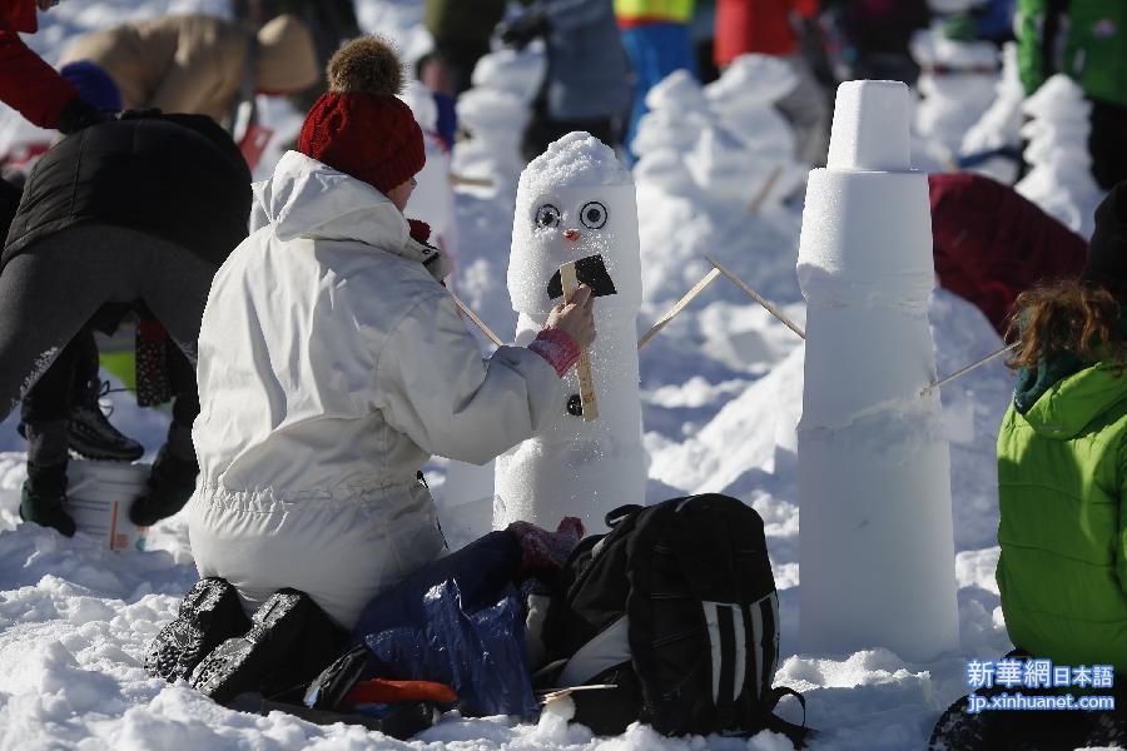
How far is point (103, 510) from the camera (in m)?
9.62
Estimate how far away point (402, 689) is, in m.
6.47
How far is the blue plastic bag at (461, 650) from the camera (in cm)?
650.0
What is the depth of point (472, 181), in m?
19.41
